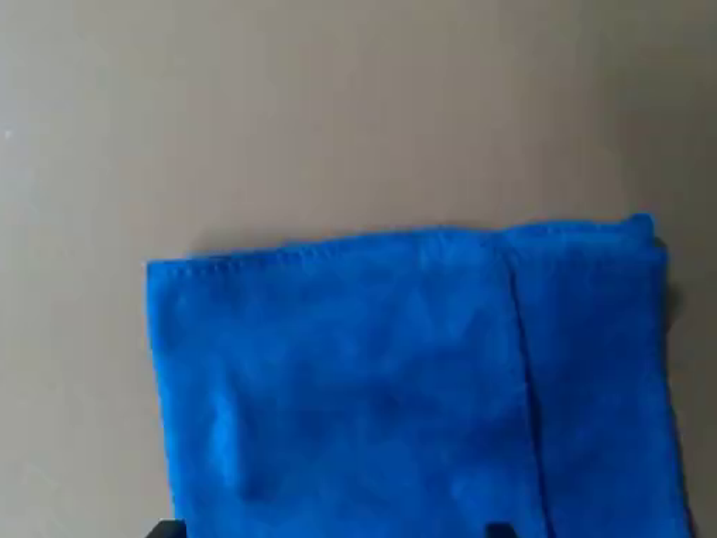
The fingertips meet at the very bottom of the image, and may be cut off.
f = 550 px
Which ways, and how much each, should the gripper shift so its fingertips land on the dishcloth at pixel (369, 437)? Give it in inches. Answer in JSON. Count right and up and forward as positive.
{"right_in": 0.3, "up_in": 0.8, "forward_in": 0.8}
